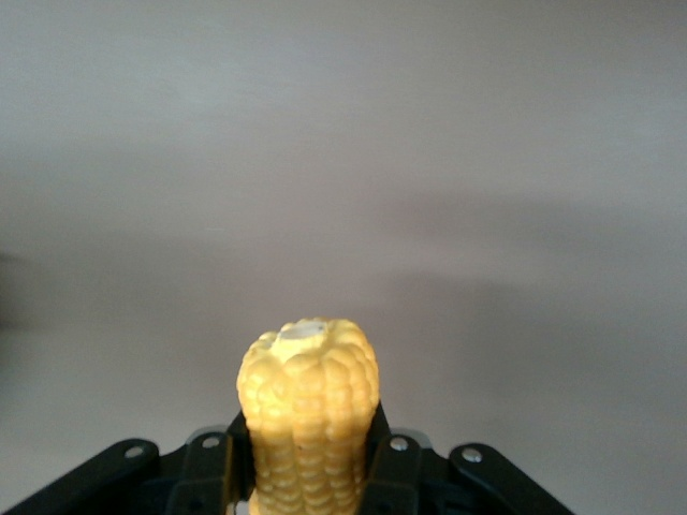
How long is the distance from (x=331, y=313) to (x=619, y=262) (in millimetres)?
212

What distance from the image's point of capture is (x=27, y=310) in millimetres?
352

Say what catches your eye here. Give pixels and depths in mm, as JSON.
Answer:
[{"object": "corn", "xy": [310, 408], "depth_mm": 120}]

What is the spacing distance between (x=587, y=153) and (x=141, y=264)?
0.336 meters

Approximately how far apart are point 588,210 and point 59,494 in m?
0.312

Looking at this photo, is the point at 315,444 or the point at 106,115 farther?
the point at 106,115

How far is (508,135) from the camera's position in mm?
275

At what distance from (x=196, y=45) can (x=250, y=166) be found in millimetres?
86

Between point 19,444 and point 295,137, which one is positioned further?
point 19,444

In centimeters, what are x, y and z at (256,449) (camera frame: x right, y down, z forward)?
(-2.8, 5.8, 12.6)

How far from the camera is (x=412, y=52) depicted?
0.266m

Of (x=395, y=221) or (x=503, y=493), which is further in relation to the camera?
(x=395, y=221)

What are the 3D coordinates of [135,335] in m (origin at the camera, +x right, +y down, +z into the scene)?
(-0.177, 0.064, 0.348)

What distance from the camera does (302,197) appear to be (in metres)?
0.300

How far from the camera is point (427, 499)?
0.105 meters

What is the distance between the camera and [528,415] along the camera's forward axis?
0.333m

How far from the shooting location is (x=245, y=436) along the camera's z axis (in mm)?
125

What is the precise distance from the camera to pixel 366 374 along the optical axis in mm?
130
